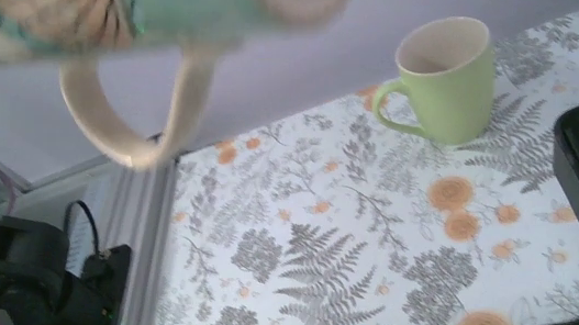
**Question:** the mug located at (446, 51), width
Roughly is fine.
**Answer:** Approx. 9cm.

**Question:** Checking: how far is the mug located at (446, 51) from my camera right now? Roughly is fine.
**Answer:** Approx. 45cm.

